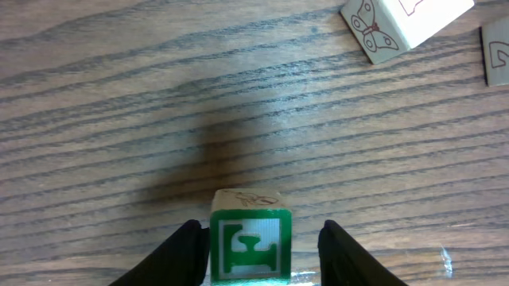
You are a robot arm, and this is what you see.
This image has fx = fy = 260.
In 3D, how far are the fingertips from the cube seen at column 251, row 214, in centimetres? 1.6
